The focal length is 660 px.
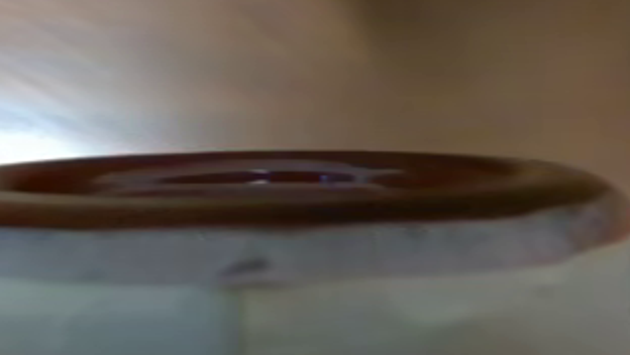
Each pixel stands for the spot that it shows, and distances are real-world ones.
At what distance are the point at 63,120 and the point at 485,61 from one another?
127mm

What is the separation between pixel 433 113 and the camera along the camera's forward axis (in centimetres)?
20.7

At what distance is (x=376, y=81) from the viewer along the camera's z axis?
200 mm

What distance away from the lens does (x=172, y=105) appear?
0.193 meters

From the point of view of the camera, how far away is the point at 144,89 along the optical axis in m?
0.190

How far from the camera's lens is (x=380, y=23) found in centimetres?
19.3

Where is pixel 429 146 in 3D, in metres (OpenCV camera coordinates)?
(0.035, -0.009, 0.210)

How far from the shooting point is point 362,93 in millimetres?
201

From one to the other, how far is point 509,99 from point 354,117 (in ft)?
0.156

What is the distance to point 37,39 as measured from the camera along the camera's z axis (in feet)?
0.588

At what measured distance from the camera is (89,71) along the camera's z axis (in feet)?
0.607

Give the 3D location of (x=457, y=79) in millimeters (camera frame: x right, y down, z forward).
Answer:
(42, -29, 204)

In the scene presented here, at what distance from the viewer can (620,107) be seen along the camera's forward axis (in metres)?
0.216

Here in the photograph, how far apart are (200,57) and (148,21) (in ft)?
0.059

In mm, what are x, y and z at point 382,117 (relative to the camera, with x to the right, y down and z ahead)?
(20, -18, 205)
